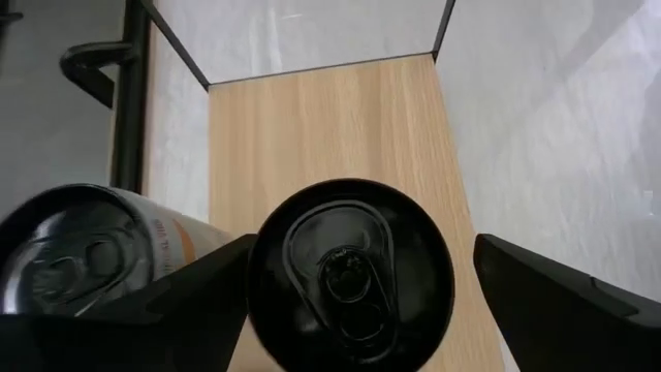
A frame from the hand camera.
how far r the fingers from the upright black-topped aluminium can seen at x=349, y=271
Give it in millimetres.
26 mm
